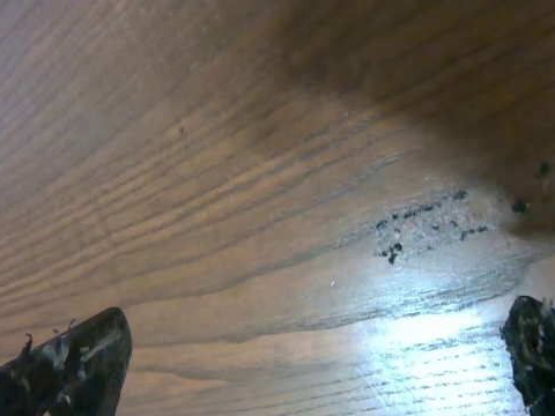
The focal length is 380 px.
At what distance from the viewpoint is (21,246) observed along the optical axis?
0.233 meters

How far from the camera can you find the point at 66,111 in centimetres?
18.7

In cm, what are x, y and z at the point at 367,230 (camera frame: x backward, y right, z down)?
(-13.3, 3.2, 0.8)

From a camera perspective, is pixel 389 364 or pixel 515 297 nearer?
pixel 515 297

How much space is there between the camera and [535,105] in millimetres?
100

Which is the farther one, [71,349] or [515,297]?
[515,297]

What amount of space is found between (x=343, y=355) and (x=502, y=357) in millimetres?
58

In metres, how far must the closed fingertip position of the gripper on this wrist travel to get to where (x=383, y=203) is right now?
0.057

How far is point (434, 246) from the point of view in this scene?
12.3cm

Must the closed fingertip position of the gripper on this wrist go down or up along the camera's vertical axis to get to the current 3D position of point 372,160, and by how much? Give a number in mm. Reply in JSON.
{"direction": "up", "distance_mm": 51}

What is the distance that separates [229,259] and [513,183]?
11.2 centimetres

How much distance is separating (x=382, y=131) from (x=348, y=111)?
0.044 ft

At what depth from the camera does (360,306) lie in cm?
14.2

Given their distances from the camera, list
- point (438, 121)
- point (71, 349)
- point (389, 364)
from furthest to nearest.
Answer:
point (389, 364) > point (438, 121) > point (71, 349)

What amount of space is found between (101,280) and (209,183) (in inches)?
3.75

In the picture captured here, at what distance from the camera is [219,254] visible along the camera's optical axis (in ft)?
0.547

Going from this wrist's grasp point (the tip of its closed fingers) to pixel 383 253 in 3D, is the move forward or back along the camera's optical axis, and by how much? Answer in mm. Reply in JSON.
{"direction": "forward", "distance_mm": 38}

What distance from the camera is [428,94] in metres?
0.113

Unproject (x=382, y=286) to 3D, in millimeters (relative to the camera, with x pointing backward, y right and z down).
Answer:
(-136, 39, 29)

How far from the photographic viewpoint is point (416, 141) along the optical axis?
0.386ft

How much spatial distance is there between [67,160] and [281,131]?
12.1cm

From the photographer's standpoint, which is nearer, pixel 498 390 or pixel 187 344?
pixel 498 390

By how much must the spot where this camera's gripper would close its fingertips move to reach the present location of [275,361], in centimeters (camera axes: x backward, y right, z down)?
(-7.3, -0.8, 3.4)

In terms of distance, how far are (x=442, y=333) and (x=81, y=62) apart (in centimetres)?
18.9

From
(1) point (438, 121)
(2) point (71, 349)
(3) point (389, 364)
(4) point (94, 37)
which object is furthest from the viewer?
(4) point (94, 37)

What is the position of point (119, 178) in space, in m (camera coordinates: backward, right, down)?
(-0.182, -0.074, -0.014)

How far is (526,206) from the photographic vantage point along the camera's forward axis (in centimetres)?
10.7
